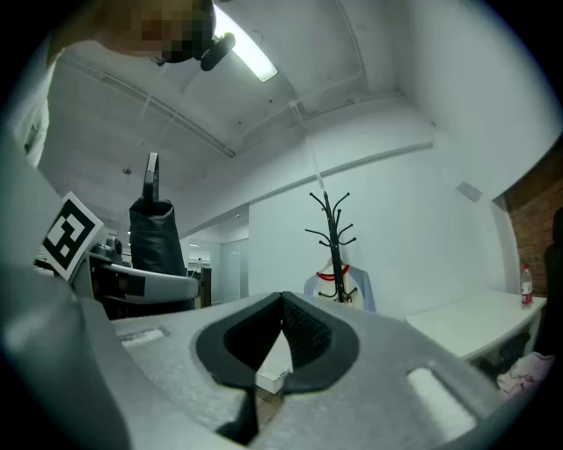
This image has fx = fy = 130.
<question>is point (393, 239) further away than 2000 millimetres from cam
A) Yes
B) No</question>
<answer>B</answer>
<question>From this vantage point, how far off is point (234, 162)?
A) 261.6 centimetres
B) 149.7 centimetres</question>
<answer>A</answer>
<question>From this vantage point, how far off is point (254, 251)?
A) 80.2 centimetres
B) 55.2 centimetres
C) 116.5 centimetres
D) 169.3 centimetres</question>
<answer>D</answer>
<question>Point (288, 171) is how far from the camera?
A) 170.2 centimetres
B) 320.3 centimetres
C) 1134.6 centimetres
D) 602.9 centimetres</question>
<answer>A</answer>
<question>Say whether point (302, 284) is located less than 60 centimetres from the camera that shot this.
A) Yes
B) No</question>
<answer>B</answer>
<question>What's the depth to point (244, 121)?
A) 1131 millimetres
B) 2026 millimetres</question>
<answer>B</answer>
